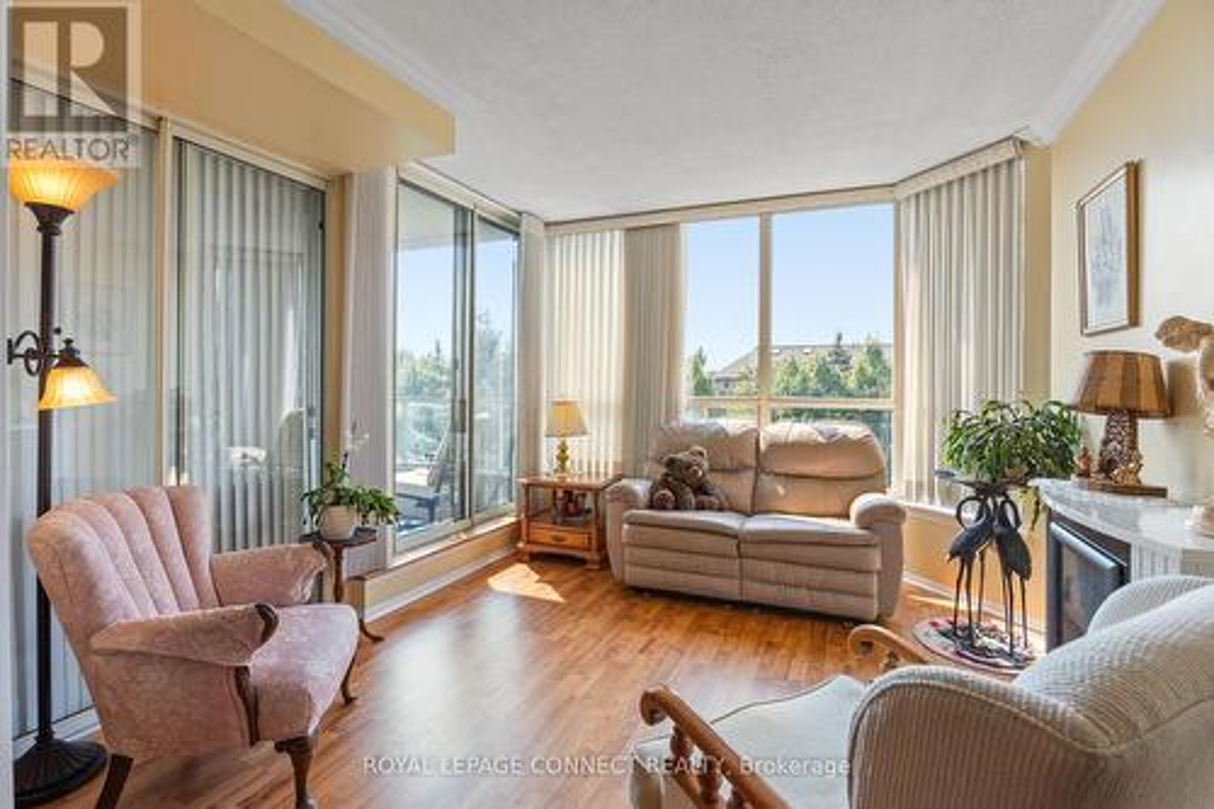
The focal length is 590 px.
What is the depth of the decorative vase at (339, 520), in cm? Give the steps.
Edges: (317, 522), (360, 522)
Real size: about 18.5 cm
Size in the image = 360 - 317 = 43 px
Depth = focal length * real size / size in the image = 590 * 18.5 / 43 = 253.8 cm
